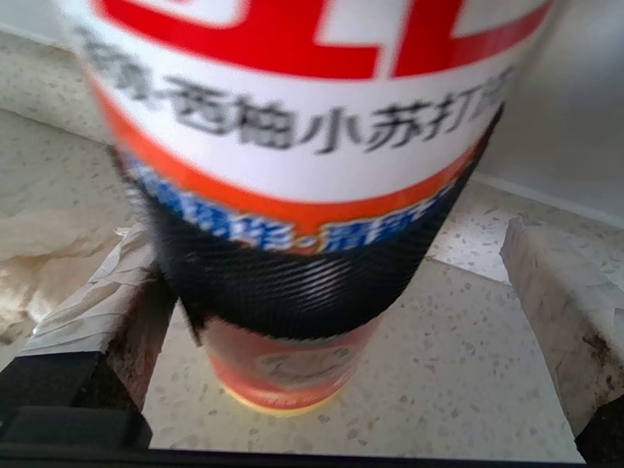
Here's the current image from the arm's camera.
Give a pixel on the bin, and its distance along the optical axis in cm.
can't see any bin
